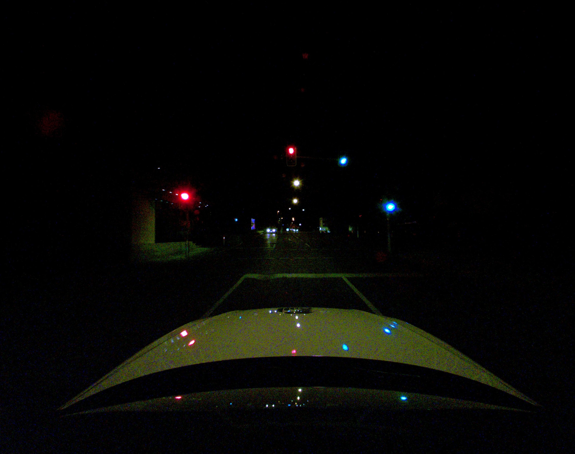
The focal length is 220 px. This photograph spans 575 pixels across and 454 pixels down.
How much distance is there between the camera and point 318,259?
9958 millimetres

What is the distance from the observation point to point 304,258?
33.7 feet

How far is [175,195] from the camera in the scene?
1120 centimetres

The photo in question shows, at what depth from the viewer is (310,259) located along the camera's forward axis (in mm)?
10009

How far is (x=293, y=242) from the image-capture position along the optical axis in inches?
786

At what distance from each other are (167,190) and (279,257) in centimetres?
608

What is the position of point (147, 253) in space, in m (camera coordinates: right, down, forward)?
(-6.66, 1.28, 9.93)

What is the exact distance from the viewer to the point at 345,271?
7.10m

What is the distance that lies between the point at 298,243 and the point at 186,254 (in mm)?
10269

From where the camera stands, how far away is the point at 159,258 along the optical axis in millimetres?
10078

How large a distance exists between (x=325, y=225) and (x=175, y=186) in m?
25.5

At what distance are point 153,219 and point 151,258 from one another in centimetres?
188

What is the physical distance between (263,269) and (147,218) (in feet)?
21.2

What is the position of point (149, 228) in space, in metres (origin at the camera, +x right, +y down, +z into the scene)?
(-6.68, 0.13, 10.15)

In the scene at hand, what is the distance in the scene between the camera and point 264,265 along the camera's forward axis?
8578 millimetres

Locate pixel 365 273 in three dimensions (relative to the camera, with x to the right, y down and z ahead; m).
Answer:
(2.34, 1.50, 6.85)

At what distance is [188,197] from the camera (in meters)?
10.9
